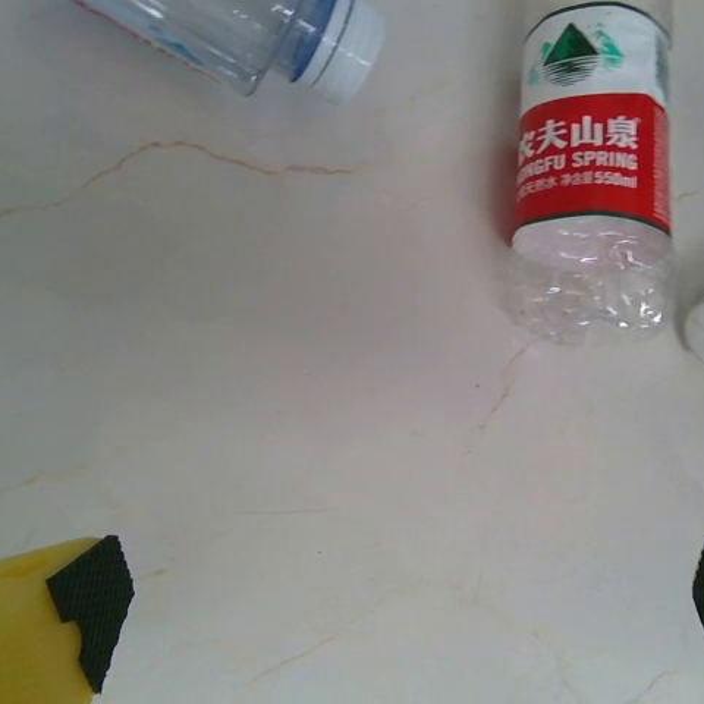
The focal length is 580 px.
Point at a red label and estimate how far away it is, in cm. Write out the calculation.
Pixel: (594, 150)
Opposite edges: (519, 163), (668, 163)
Span in pixels = 668 - 519 = 149 px
Physical span ≈ 5.7 cm
Depth = focal length · physical span / span in pixels = 580 · 5.7 / 149 = 22.2 cm
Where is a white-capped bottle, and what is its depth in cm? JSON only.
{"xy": [320, 43], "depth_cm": 17.1}
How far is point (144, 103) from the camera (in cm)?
17.8
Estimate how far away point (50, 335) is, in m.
0.16
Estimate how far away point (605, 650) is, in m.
0.25
